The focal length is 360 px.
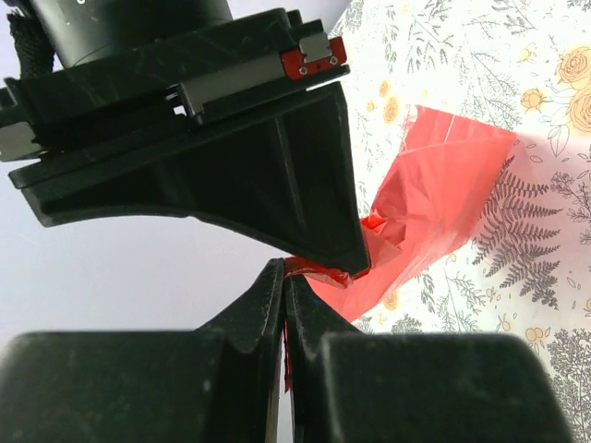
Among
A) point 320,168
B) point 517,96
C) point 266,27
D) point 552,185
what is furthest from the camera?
point 517,96

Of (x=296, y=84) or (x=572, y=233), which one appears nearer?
(x=296, y=84)

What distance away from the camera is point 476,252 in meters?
0.376

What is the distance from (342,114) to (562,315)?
29.2 cm

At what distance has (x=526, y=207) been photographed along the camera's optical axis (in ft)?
1.071

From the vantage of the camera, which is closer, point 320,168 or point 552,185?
point 320,168

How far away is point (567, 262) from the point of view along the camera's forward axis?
11.56 inches

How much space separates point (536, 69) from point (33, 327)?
0.688 m

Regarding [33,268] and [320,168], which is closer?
[320,168]

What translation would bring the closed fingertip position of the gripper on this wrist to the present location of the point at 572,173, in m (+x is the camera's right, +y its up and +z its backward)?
(0.233, 0.060, -0.143)

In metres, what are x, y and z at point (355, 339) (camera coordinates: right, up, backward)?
(0.006, -0.011, -0.034)

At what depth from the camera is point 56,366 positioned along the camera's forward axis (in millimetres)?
32

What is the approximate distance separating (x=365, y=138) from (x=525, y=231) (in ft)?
0.983

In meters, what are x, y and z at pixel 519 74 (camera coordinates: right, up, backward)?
(0.217, 0.141, -0.336)

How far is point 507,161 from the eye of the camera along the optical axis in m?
0.345

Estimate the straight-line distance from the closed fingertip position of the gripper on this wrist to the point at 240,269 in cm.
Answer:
50.8

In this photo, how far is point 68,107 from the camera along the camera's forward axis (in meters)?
0.084

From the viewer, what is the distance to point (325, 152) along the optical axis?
13.2cm

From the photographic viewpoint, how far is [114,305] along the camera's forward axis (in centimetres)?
56.4

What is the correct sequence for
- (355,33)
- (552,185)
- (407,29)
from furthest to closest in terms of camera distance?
(355,33)
(407,29)
(552,185)

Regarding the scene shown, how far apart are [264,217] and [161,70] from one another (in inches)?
2.39

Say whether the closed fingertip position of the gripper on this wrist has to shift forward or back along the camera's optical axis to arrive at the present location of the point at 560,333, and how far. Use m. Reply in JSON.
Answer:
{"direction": "forward", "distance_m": 0.147}

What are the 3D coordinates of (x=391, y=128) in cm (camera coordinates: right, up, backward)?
(14.7, 13.6, -51.0)

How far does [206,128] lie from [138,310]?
1.774ft

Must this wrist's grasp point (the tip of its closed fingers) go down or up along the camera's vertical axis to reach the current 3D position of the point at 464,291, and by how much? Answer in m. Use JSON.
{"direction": "down", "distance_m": 0.054}

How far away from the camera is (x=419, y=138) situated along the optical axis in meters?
0.460

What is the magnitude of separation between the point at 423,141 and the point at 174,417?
475 millimetres
